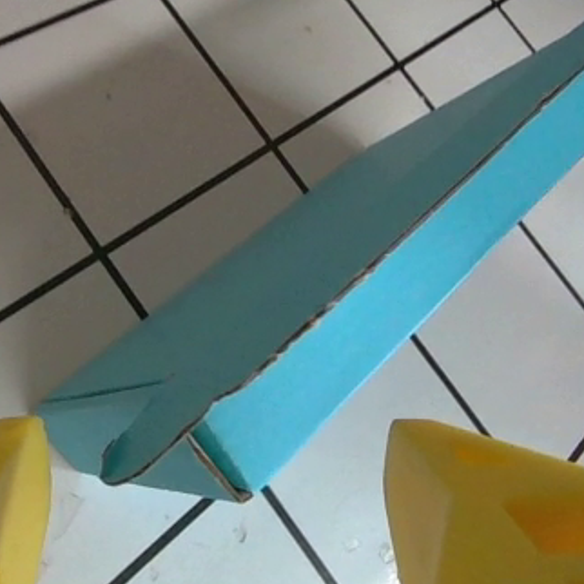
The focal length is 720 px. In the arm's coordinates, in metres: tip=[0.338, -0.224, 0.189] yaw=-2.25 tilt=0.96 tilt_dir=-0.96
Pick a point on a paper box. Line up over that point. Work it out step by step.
Paper box: pixel (214, 390)
Where the gripper would land: (19, 500)
Gap right in the picture ≈ 0.020 m
Gap up in the picture ≈ 0.017 m
Picture right, in the arm's axes = (cos(yaw), sin(yaw)) = (cos(-2.25), sin(-2.25)) = (-0.628, -0.778)
Picture up, in the arm's axes = (-sin(yaw), cos(yaw)) = (0.778, -0.628)
Move = gap right * picture right + gap up * picture up = 0.020 * (-0.628, -0.778) + 0.017 * (0.778, -0.628) = (0.001, -0.026) m
Goal = tip + move = (0.338, -0.224) + (0.001, -0.026) = (0.339, -0.250) m
Distance to move = sqrt(0.001^2 + (-0.026)^2) = 0.026 m
Lined up before moving (within 0.02 m)? 0.026 >= 0.02, so no
